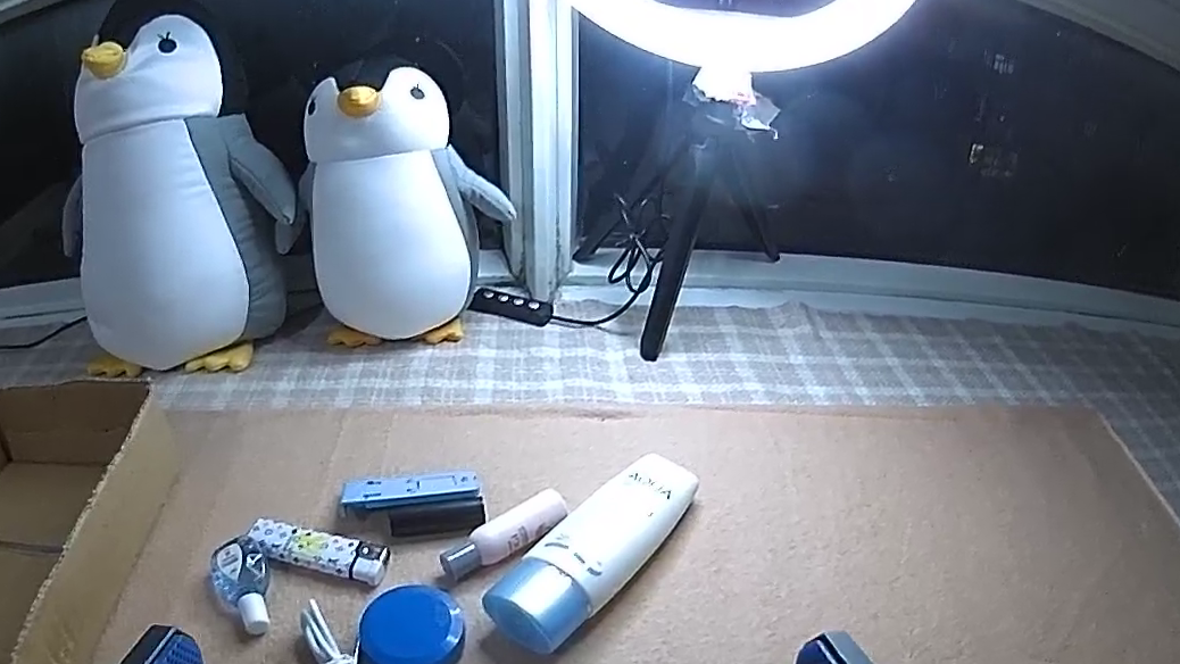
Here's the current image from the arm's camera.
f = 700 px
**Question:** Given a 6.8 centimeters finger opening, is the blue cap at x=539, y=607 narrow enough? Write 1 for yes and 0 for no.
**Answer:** 1

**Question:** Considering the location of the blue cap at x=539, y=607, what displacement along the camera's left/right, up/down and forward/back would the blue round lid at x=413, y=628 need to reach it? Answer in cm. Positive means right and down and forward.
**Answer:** [5.8, -1.3, -1.1]

